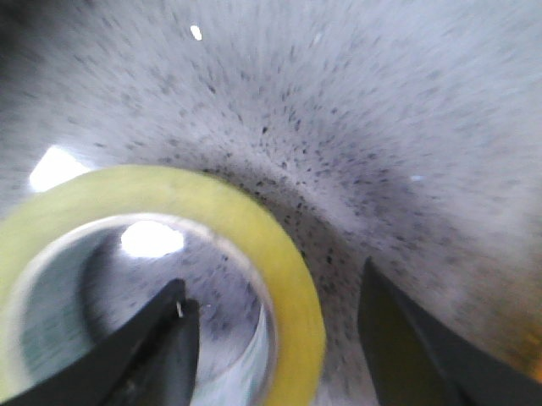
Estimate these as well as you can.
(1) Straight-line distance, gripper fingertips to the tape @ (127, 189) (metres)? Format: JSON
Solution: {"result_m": 0.055}
